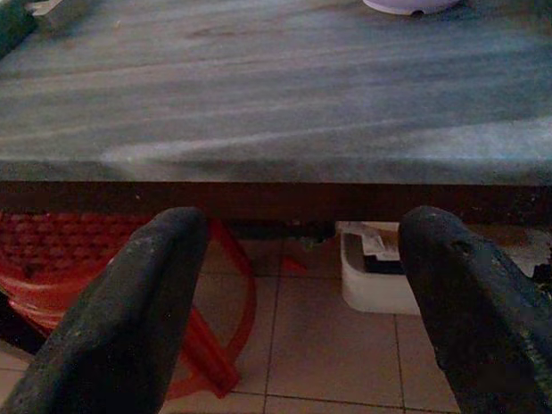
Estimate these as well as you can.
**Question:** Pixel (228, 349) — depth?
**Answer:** 71.8 centimeters.

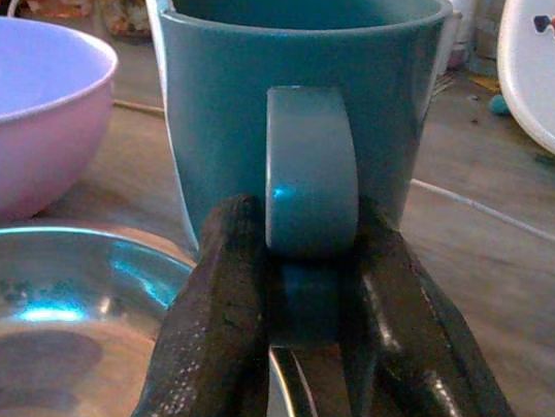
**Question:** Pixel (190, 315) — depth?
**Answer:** 6.1 centimeters.

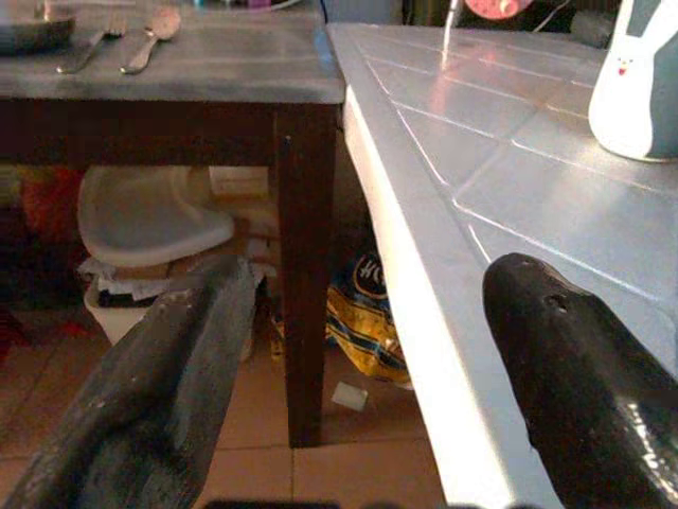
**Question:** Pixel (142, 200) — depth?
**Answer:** 93.9 centimeters.

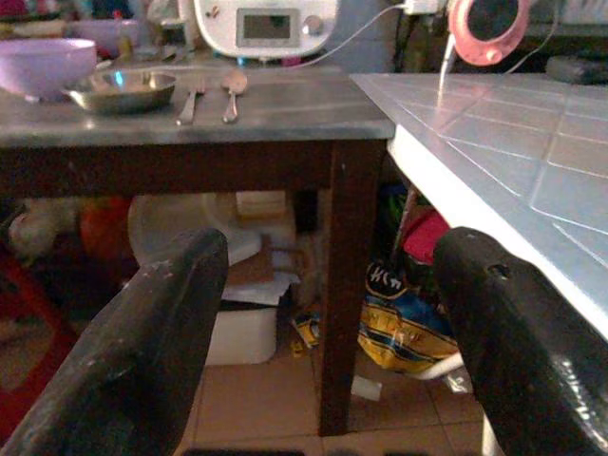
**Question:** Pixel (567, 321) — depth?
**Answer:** 6.2 centimeters.

